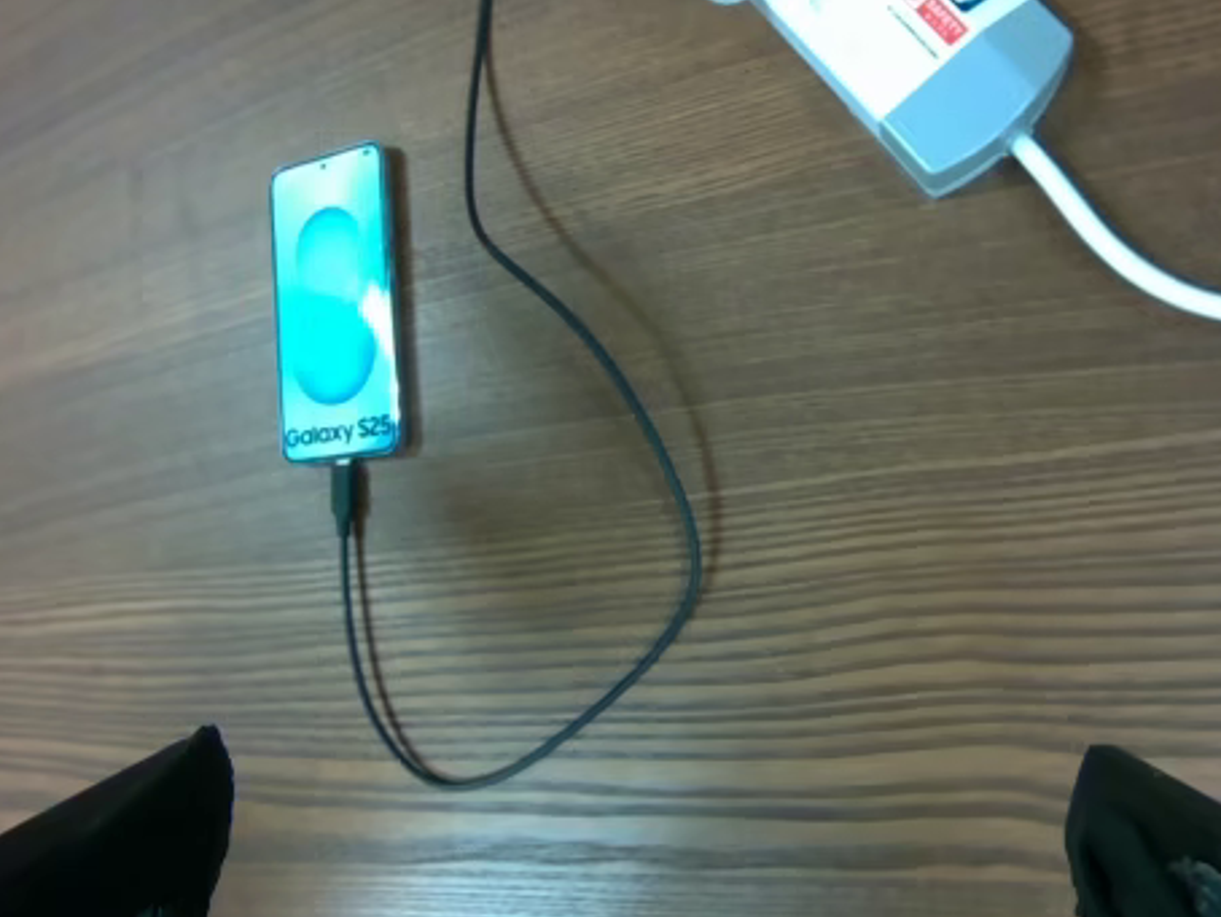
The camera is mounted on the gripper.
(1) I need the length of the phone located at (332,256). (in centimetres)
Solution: 14.4 centimetres end to end.
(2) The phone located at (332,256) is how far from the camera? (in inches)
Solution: About 16.2 inches.
